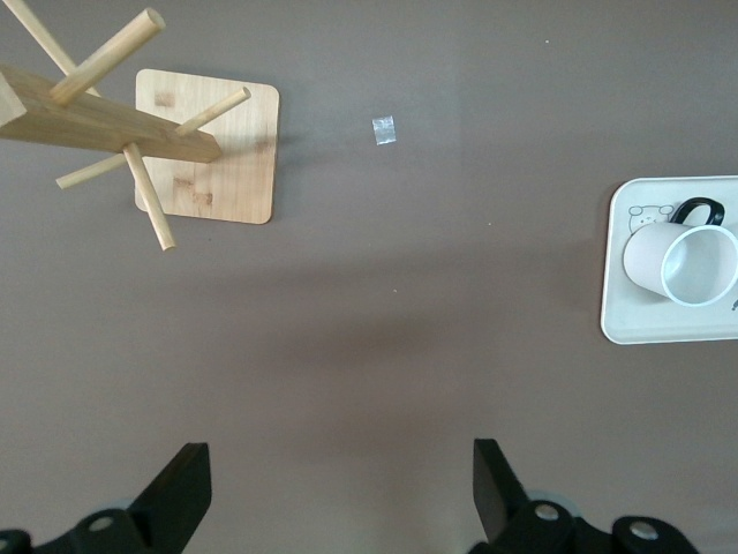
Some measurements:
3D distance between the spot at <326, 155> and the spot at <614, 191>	0.36 m.
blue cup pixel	Not in the image.
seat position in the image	No seat in this image.
